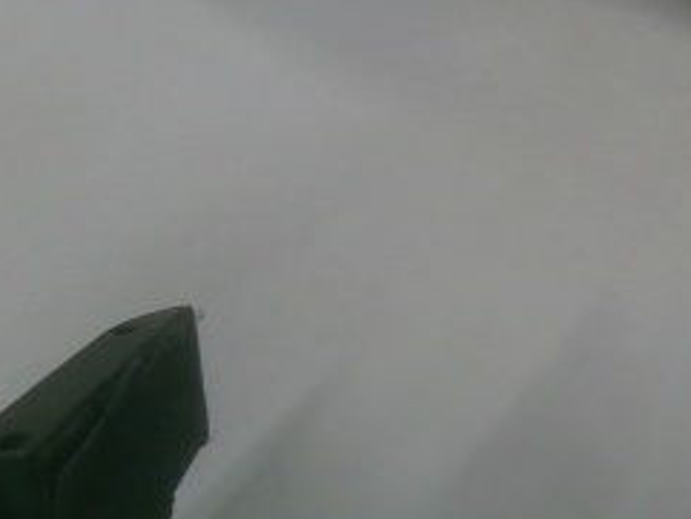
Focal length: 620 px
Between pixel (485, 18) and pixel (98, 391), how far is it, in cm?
approx. 18 cm
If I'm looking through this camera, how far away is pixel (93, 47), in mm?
approx. 198 mm
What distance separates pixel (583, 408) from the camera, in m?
approx. 0.12 m
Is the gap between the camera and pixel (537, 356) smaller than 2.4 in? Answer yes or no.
no
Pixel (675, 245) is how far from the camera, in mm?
approx. 147 mm
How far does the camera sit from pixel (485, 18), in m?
approx. 0.20 m
